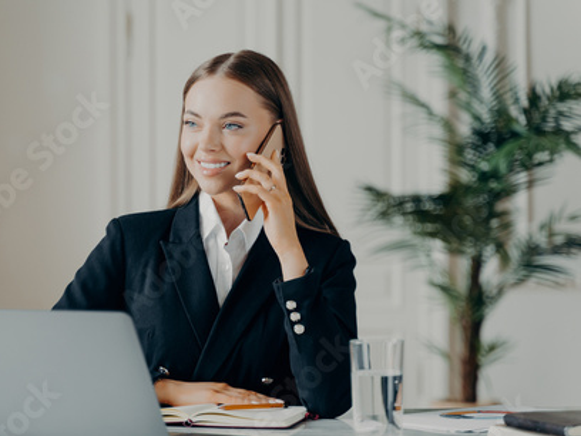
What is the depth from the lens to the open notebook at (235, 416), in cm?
264.0
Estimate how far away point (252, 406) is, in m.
2.73
